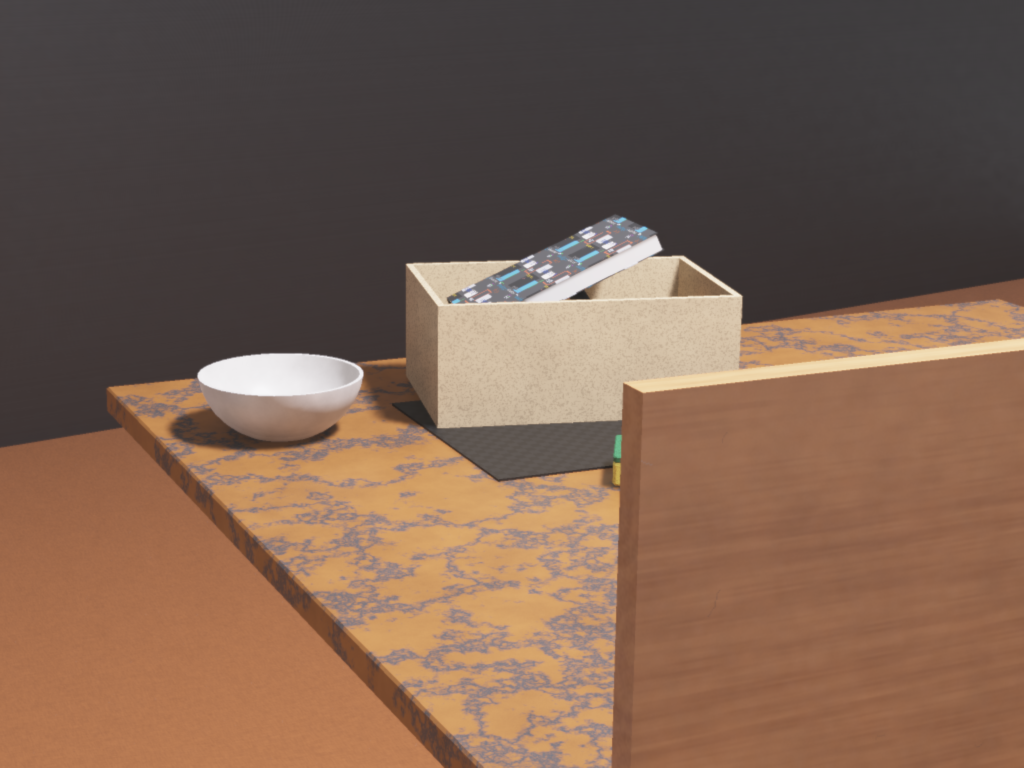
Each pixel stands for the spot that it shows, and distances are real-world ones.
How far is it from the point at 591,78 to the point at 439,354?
149.13 inches

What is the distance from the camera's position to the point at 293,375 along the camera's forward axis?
6.234 ft

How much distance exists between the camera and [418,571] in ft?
4.869

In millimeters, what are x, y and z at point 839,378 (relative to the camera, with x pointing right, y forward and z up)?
(162, 955, 3)

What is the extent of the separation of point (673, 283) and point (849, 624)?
1.098 m

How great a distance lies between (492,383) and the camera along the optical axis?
185.2cm

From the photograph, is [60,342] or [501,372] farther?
[60,342]

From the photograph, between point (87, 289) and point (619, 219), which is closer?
point (619, 219)

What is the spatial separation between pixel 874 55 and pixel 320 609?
506.3cm

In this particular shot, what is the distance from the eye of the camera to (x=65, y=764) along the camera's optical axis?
120.77 inches

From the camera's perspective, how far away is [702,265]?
5.923 meters

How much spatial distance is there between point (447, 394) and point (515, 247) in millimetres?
3665

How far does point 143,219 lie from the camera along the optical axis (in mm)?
4794

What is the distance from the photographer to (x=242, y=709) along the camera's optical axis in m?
3.276

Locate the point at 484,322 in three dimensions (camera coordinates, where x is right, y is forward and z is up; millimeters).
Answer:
(-26, 1835, 58)

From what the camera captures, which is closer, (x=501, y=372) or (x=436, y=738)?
(x=436, y=738)

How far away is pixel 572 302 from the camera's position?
1.847m
